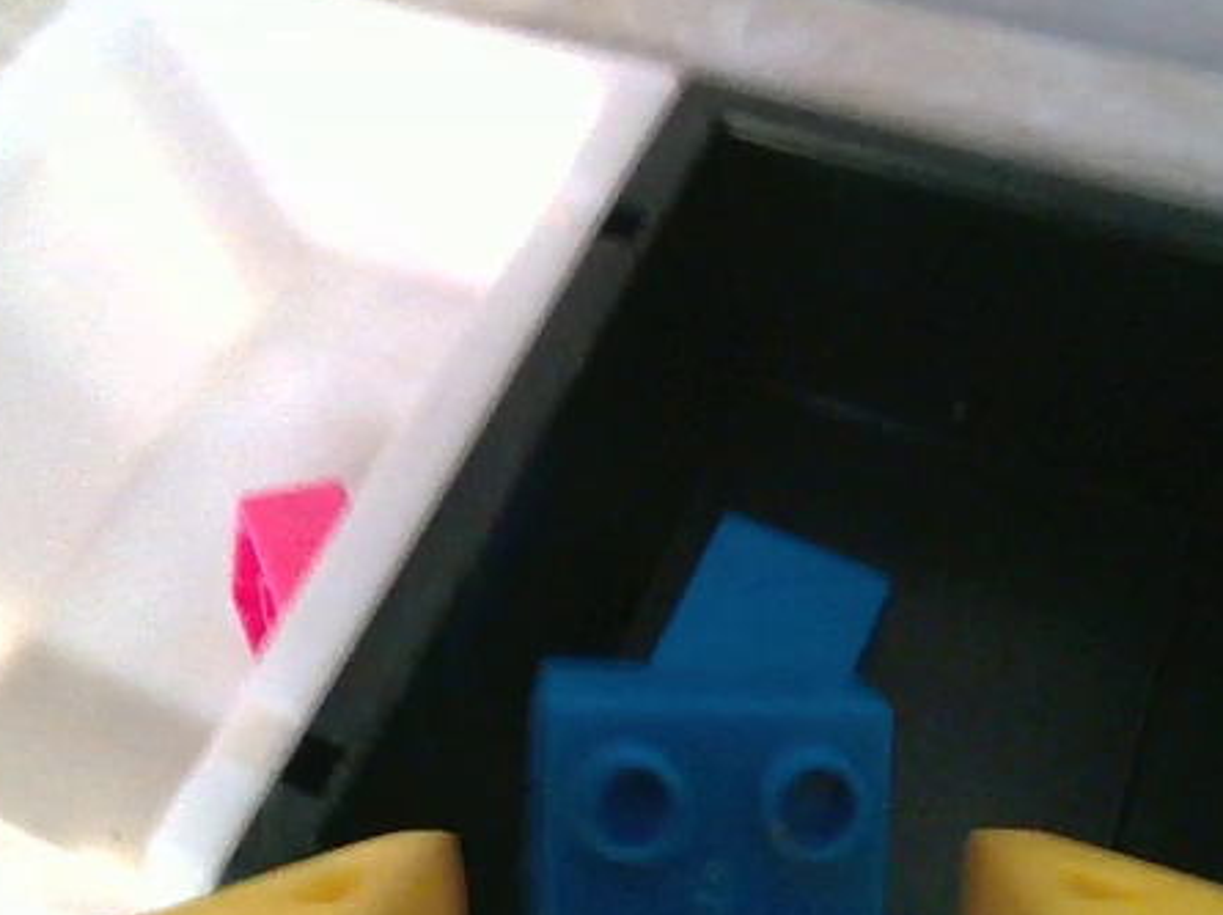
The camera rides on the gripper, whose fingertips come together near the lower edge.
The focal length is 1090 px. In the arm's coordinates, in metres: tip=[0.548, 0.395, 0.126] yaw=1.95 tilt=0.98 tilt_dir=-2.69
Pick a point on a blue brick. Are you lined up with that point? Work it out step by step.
Blue brick: pixel (707, 828)
Going straight down, the gripper lands at: (714, 887)
Offset right in the image: about 0.002 m
Offset up in the image: about 0.001 m
Image right, in the arm's axes = (cos(yaw), sin(yaw)) = (cos(1.95), sin(1.95)) = (-0.370, 0.929)
Image up, in the arm's axes = (-sin(yaw), cos(yaw)) = (-0.929, -0.370)
Move = offset right * image right + offset up * image up = 0.002 * (-0.370, 0.929) + 0.001 * (-0.929, -0.370) = (-0.002, 0.001) m
Target = tip + move = (0.548, 0.395) + (-0.002, 0.001) = (0.546, 0.396) m
Length of the move = sqrt((-0.002)^2 + 0.001^2) = 0.002 m
Lined up (within 0.02 m)? 0.002 < 0.02, so yes
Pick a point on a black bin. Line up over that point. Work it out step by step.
Black bin: pixel (1064, 498)
Going straight down, the gripper lands at: (714, 887)
Offset right in the image: about 0.063 m
Offset up in the image: about 0.091 m
Image right, in the arm's axes = (cos(yaw), sin(yaw)) = (cos(1.95), sin(1.95)) = (-0.370, 0.929)
Image up, in the arm's axes = (-sin(yaw), cos(yaw)) = (-0.929, -0.370)
Move = offset right * image right + offset up * image up = 0.063 * (-0.370, 0.929) + 0.091 * (-0.929, -0.370) = (-0.108, 0.025) m
Target = tip + move = (0.548, 0.395) + (-0.108, 0.025) = (0.440, 0.420) m
Length of the move = sqrt((-0.108)^2 + 0.025^2) = 0.111 m
Lined up before the move (within 0.02 m)? 0.111 >= 0.02, so no
